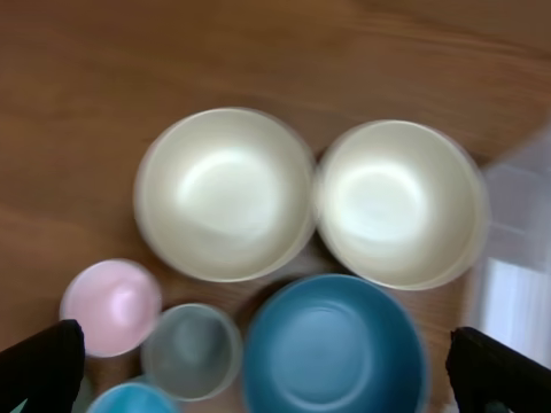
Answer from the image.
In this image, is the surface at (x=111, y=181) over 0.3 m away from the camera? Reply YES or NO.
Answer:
YES
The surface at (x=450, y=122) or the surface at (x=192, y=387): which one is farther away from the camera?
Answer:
surface at (x=450, y=122)
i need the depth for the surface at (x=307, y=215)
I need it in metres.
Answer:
0.369
